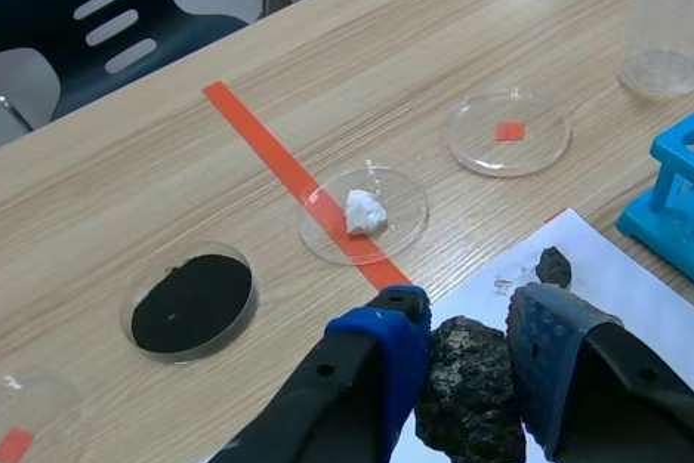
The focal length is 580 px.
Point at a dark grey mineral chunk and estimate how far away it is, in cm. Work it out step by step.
Position in the image: (468, 409)
Opposite edges: (422, 394), (514, 394)
Apparent size = 514 − 422 = 92 px
Real size ≈ 2.2 cm
Depth = focal length × real size ÷ apparent size = 580 × 2.2 ÷ 92 = 13.9 cm
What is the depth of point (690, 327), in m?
0.330
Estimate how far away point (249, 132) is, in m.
0.478
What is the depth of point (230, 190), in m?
0.443
